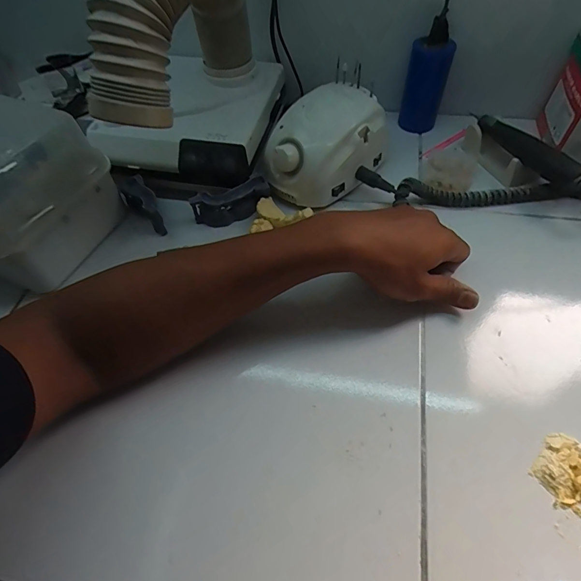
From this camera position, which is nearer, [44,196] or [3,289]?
[44,196]

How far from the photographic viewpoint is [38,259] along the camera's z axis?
1.122 ft

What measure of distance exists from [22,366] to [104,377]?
54mm

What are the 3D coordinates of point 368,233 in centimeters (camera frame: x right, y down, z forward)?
(6.1, -4.5, 29.6)

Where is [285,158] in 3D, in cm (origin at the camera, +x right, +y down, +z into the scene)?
(-0.5, -14.0, 40.2)

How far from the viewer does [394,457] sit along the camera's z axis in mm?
290

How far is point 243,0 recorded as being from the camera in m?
0.39

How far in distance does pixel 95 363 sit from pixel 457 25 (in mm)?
523

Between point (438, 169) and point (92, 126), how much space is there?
0.39 metres

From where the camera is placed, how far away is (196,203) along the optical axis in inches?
16.40

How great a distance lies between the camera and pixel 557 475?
0.28 meters

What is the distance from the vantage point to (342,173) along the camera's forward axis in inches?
16.35

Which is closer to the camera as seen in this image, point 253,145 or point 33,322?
point 33,322

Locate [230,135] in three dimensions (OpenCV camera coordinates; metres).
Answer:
(-0.065, -0.169, 0.415)

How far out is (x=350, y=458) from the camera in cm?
29.4

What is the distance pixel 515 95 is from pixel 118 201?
0.59 m

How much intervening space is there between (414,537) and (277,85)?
1.621 feet

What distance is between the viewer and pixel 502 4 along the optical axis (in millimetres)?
471

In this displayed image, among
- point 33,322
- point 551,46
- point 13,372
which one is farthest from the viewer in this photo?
point 551,46

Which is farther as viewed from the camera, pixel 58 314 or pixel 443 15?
pixel 443 15

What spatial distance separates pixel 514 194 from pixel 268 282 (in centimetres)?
31.0

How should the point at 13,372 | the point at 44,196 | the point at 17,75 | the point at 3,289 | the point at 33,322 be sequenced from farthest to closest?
the point at 17,75, the point at 3,289, the point at 44,196, the point at 33,322, the point at 13,372

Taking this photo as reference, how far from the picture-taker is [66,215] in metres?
0.36
